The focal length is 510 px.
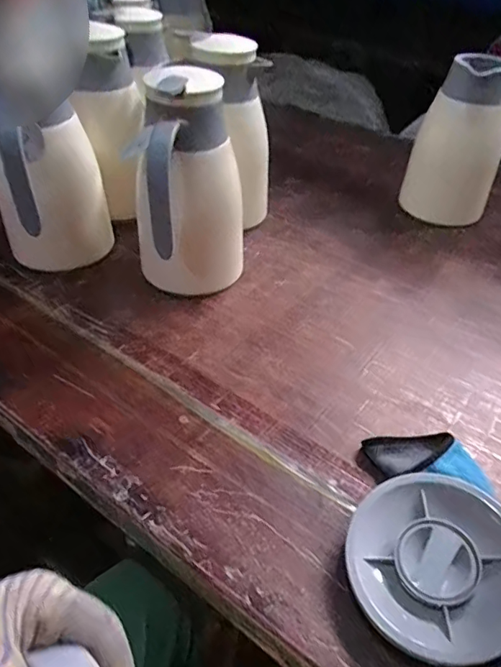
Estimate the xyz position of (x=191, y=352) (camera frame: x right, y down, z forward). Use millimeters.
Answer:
(-67, 22, 590)

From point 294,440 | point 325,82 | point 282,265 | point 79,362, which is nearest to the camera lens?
point 294,440

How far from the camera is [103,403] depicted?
1.738ft

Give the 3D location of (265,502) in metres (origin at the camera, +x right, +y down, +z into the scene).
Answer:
(0.014, 0.151, 0.460)

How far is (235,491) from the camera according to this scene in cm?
46.4

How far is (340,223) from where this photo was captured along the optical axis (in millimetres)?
813

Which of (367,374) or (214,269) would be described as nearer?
(367,374)

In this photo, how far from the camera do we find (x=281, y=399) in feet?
1.79

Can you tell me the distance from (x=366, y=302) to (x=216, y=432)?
0.28 m

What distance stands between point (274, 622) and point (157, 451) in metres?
0.18

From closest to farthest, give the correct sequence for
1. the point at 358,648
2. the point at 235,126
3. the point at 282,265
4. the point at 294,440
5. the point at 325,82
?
the point at 358,648
the point at 294,440
the point at 235,126
the point at 282,265
the point at 325,82

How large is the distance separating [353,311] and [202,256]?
0.672ft

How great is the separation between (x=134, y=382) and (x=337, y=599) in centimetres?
29.0

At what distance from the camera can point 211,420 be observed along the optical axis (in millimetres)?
520

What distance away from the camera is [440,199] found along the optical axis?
807mm

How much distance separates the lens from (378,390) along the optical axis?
559 millimetres

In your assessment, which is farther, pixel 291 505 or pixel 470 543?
pixel 291 505

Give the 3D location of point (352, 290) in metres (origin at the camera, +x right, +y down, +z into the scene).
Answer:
(0.134, -0.057, 0.678)

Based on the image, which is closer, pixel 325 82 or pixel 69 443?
pixel 69 443

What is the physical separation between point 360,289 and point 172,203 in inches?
10.83

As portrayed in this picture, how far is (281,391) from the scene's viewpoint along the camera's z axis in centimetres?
55.3

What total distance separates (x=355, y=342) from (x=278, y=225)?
0.880 feet

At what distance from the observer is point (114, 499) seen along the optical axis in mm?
453
